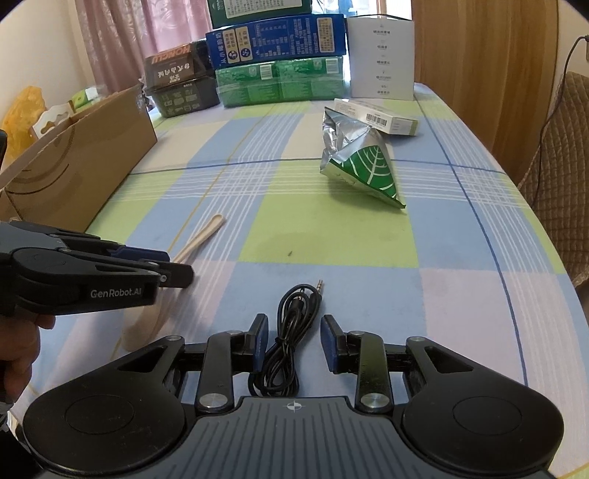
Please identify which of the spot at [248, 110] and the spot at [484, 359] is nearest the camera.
the spot at [484, 359]
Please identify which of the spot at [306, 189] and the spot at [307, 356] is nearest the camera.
the spot at [307, 356]
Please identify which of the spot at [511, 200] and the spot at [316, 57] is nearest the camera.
the spot at [511, 200]
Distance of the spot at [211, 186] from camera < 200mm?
no
